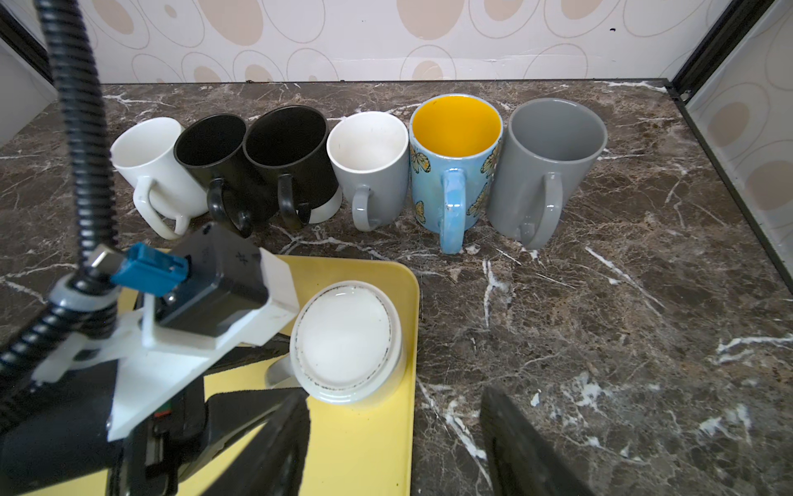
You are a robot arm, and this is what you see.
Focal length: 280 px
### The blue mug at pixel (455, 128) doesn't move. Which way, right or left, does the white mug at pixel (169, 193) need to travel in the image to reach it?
Right.

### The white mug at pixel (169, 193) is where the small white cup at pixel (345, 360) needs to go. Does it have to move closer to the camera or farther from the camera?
Farther.

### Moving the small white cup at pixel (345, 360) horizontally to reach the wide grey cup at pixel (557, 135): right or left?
Right.

